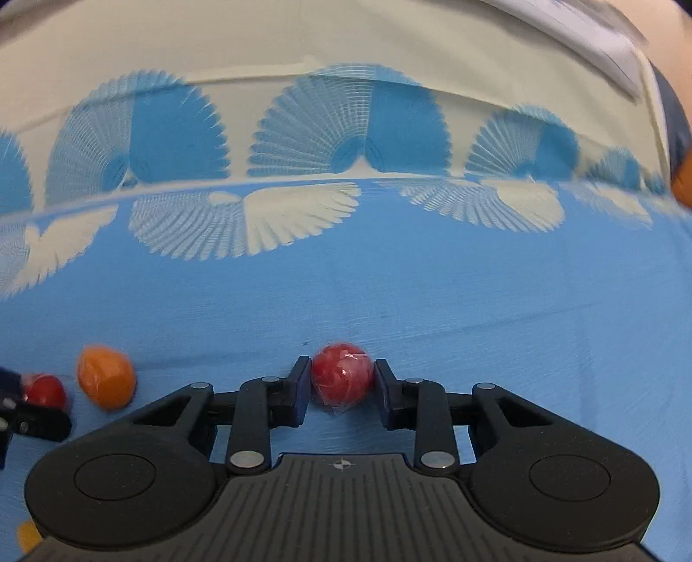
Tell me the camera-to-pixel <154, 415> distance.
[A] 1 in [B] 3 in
B
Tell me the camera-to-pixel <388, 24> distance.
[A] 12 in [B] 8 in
A
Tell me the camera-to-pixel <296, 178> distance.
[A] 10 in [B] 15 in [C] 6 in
B
